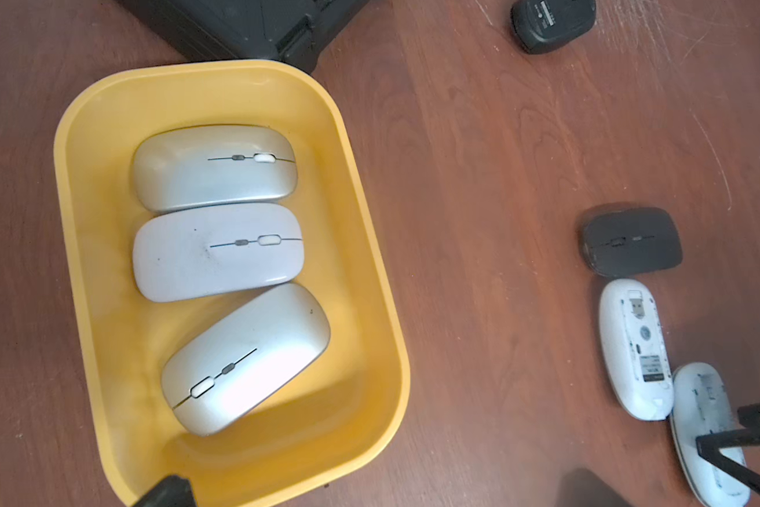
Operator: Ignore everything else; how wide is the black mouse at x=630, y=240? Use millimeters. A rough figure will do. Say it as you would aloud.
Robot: fifty-eight millimetres
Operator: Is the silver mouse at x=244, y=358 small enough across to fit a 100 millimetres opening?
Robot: yes
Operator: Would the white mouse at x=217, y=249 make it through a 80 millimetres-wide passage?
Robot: yes
